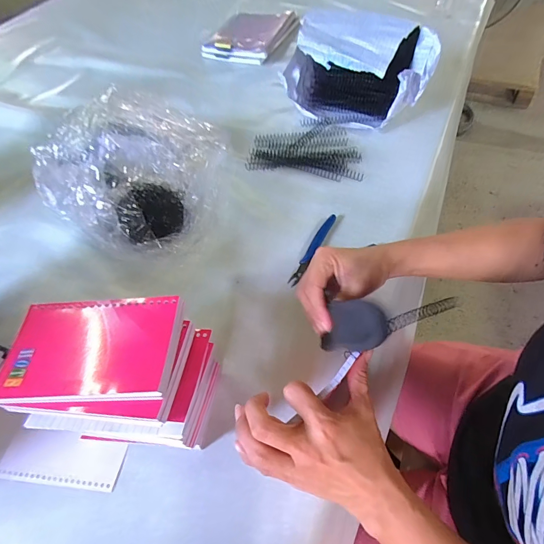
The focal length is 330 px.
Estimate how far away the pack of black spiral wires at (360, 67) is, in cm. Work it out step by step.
Edge pixels: (282, 71), (435, 70)
True span ≈ 25.4 cm
Apparent span = √((435 − 282)² + (71 − 70)²) = 153 px
Distance = focal length × true span / apparent span = 330 × 25.4 / 153 = 54.8 cm
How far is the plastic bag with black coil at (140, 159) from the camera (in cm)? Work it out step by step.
Edge pixels: (35, 146), (199, 219)
True span ≈ 25.2 cm
Apparent span = √((199 − 35)² + (219 − 146)²) = 180 px
Distance = focal length × true span / apparent span = 330 × 25.2 / 180 = 46.2 cm
